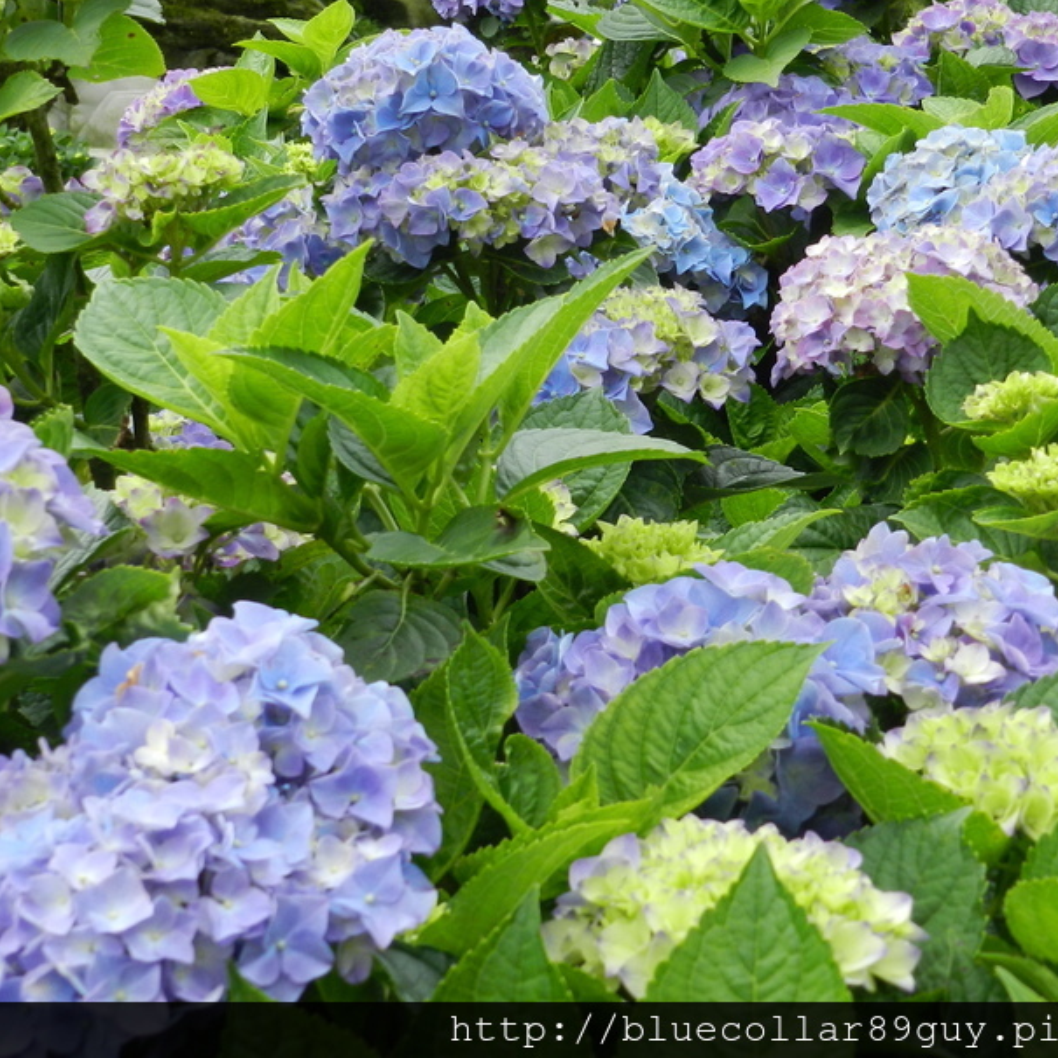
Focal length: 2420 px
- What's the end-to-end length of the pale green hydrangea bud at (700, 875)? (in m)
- Looks like 0.126 metres.
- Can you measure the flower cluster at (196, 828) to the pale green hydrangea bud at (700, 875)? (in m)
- Around 0.185 metres, point to point.
